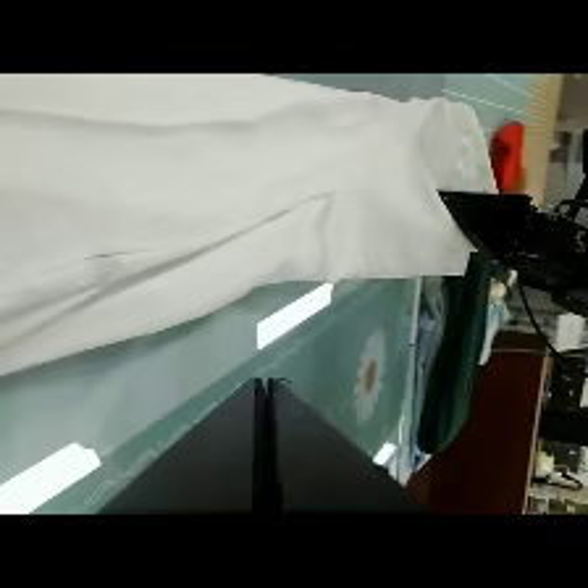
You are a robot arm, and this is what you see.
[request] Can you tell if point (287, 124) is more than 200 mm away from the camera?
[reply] Yep.
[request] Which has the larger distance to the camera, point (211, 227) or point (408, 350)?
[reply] Point (408, 350).
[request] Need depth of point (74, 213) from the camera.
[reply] 282 mm.
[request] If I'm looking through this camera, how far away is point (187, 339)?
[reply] 381 mm.
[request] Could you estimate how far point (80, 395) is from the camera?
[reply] 305 mm.
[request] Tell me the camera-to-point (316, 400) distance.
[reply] 589 mm.
